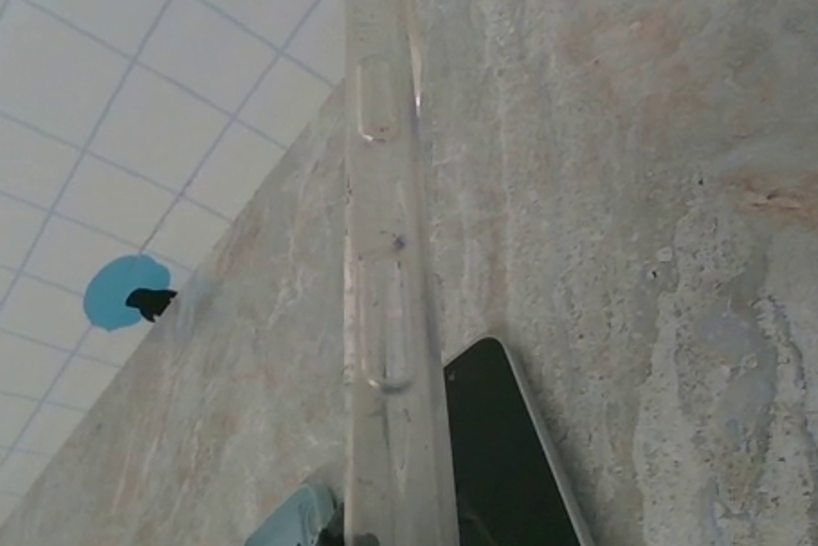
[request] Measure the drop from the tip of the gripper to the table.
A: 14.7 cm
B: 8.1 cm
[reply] A
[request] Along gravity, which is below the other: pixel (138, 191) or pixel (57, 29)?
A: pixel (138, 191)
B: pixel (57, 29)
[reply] A
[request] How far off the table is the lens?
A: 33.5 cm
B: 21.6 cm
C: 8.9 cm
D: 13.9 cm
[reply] B
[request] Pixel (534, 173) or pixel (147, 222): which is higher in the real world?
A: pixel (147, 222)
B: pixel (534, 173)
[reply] A
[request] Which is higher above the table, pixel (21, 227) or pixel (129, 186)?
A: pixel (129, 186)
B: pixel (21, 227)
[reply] B
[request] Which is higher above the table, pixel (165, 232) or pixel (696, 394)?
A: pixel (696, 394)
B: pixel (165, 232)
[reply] B
